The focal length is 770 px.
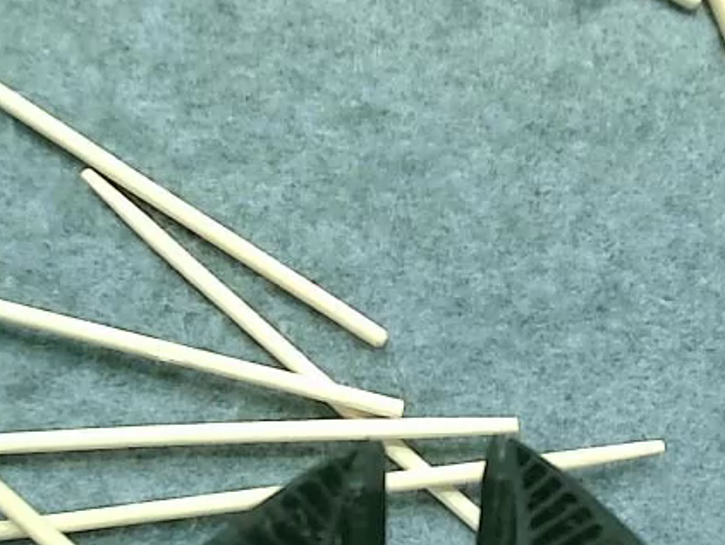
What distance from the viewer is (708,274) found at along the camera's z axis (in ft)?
0.74

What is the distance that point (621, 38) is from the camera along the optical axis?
9.11 inches

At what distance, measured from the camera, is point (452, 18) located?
23.2 cm

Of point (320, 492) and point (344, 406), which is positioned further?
point (344, 406)

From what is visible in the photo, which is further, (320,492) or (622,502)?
(622,502)

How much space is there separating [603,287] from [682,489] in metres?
0.07

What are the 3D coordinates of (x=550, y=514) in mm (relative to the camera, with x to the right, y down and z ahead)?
(27, 35, 107)

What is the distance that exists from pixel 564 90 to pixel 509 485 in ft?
0.49

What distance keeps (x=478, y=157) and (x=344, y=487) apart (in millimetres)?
136

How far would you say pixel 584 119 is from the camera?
230mm

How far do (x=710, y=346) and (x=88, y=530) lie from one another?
18.8cm

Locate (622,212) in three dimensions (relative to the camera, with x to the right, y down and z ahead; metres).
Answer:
(0.078, -0.018, 0.228)

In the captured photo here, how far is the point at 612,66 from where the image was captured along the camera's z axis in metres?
0.23

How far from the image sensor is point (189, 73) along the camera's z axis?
231 millimetres

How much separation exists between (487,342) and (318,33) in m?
0.10

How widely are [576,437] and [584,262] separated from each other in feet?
0.17

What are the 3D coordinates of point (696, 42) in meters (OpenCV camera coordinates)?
(0.101, -0.069, 0.232)

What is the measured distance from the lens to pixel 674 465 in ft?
0.73

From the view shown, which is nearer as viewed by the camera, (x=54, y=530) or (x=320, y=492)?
(x=320, y=492)

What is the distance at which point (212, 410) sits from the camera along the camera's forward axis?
8.82 inches

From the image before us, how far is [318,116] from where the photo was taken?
230 millimetres
